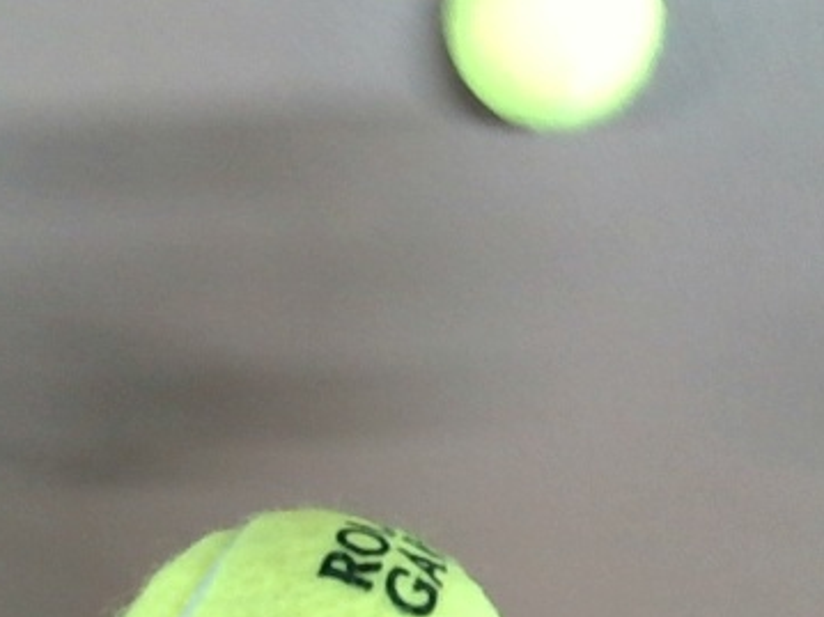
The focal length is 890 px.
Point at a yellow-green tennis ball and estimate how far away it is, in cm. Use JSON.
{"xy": [554, 8], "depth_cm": 26.9}
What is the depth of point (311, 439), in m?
0.375
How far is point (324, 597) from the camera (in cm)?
12.1
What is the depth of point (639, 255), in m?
0.345
